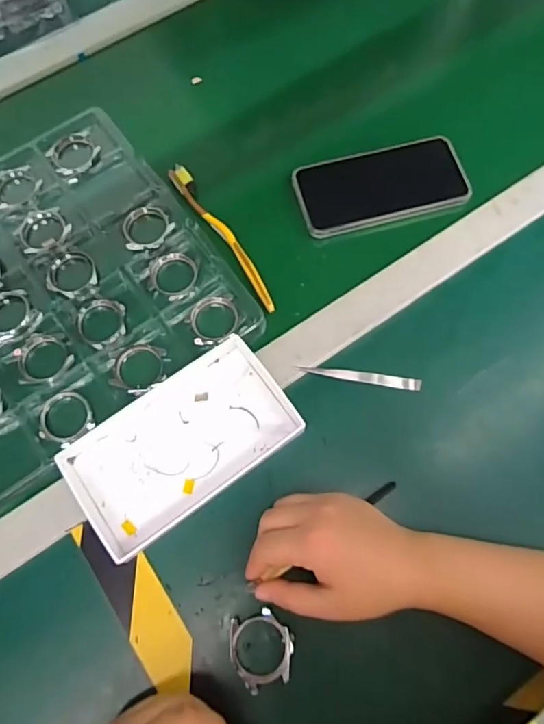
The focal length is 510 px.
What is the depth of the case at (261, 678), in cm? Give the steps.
Opposite edges: (255, 615), (255, 695)
Actual size ≈ 5.9 cm
Size in the image = 695 - 615 = 80 px
Distance = focal length · actual size / size in the image = 510 · 5.9 / 80 = 37.6 cm
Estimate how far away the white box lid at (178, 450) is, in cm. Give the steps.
Opposite edges: (84, 516), (273, 377)
Actual size ≈ 19.2 cm
Size in the image = √((273 - 84)² + (516 - 377)²) = 235 px
Distance = focal length · actual size / size in the image = 510 · 19.2 / 235 = 41.7 cm
